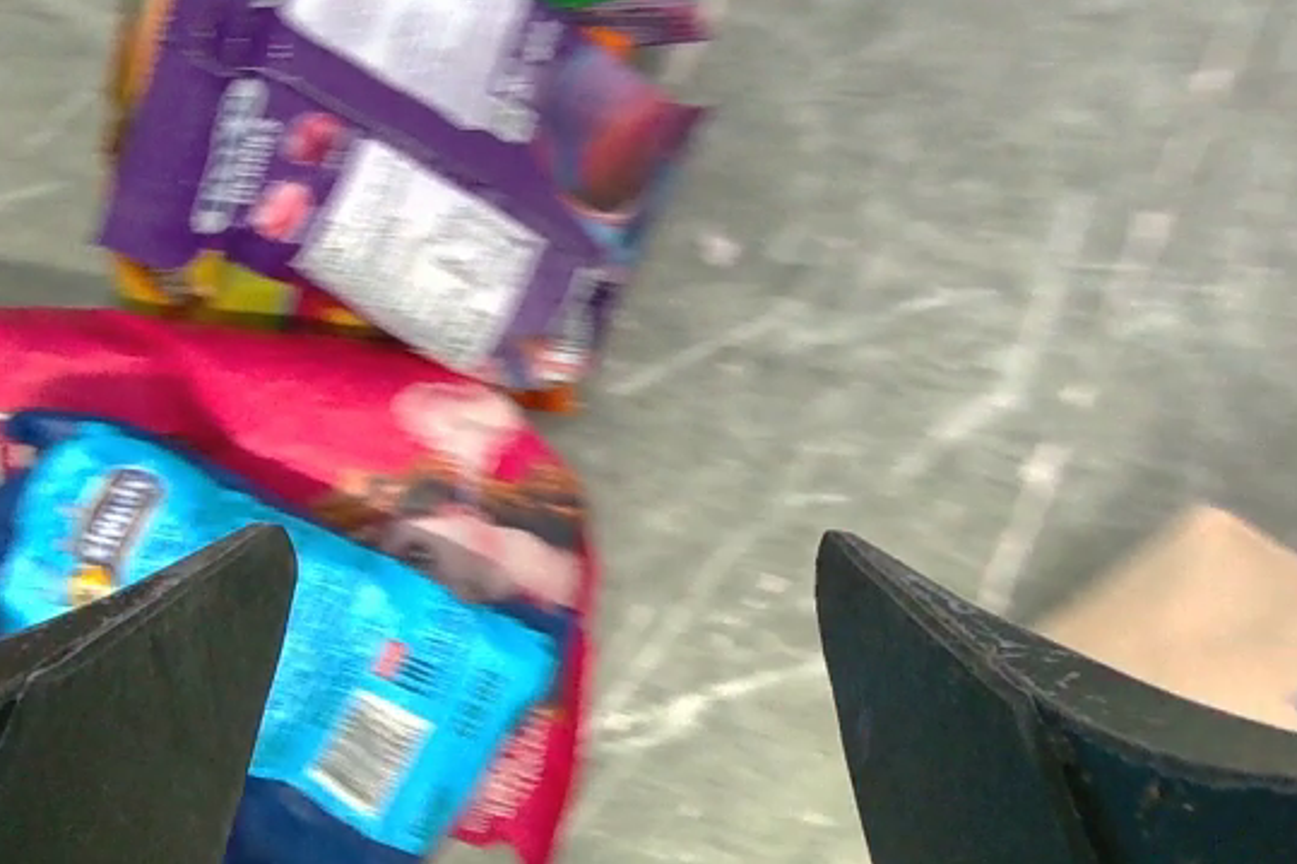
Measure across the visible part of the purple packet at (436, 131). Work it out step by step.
Physical size ≈ 15.7 cm
Edges: (165, 42), (659, 205)
Apparent size = √((659 − 165)² + (205 − 42)²) = 520 px
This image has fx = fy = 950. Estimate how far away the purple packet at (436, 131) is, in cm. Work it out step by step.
Depth = focal length × physical size / apparent size = 950 × 15.7 / 520 = 28.7 cm
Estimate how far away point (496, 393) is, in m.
0.299
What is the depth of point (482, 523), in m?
0.292
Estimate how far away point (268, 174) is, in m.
0.253
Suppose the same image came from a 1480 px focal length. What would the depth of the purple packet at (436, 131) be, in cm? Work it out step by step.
Depth = focal length × physical size / apparent size = 1480 × 15.7 / 520 = 44.7 cm
